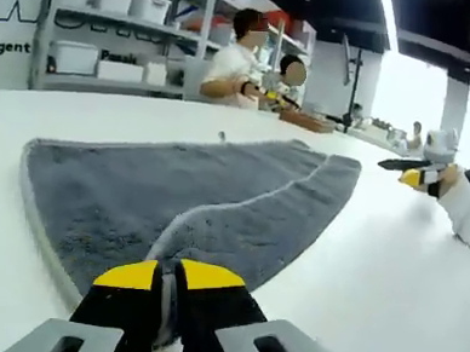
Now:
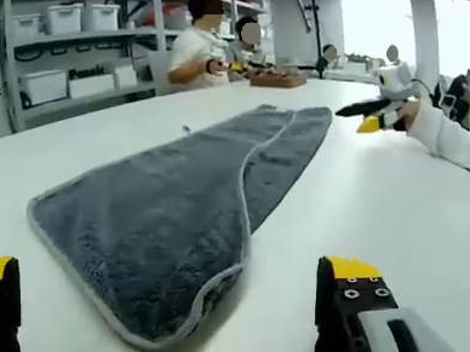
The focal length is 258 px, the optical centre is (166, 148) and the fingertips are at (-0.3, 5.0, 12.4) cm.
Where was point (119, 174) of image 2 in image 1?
[140, 158]
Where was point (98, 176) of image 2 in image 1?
[114, 151]
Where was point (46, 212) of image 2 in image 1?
[42, 170]
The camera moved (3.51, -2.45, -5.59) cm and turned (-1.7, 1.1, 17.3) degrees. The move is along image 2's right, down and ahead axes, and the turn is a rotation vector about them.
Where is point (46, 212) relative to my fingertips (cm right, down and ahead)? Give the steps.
Match in image 1: (42, 170)
Lens distortion: noticeable, but triangulation still works here
Corrected for the turn = (42, 170) rotated by (1.7, -1.1, -17.3) degrees = (48, 199)
Parallax in y = 199 - 212 = -13 px
Pixels from centre = 199 - 148 = 51 px
Depth = (focal length * move down - pixels from centre * move ahead) / parallax = (258 * (-2.45) - 51 * (-5.59)) / (-13) = (-632.1 - (-285.09)) / (-13) = -347.01 / (-13) = 26.7 cm
Right of the camera ~ -13.7 cm
Down from the camera ~ 7.3 cm
From the fingertips = (right, down, depth) - fingertips = (-13.7, 7.3, 26.7) - (-0.3, 5.0, 12.4) = (-13.4, 2.3, 14.3) cm
Between the fingers? no
